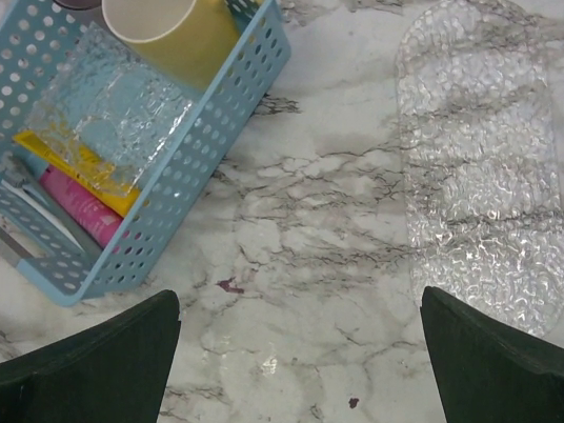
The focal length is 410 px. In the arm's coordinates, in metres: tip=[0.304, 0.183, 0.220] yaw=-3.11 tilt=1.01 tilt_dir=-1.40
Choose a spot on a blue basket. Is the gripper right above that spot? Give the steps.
Blue basket: pixel (35, 39)
Going straight down, the gripper lands at: (364, 296)
Offset right in the picture ≈ -0.283 m
Offset up in the picture ≈ 0.237 m
Picture right, in the arm's axes = (cos(yaw), sin(yaw)) = (cos(-3.11), sin(-3.11)) = (-1.000, -0.032)
Picture up, in the arm's axes = (-sin(yaw), cos(yaw)) = (0.032, -1.000)
Move = offset right * picture right + offset up * picture up = -0.283 * (-1.000, -0.032) + 0.237 * (0.032, -1.000) = (0.291, -0.228) m
Target = tip + move = (0.304, 0.183) + (0.291, -0.228) = (0.595, -0.045) m
Distance to move = sqrt(0.291^2 + (-0.228)^2) = 0.370 m
Lined up (within 0.02 m)? 0.370 >= 0.02, so no
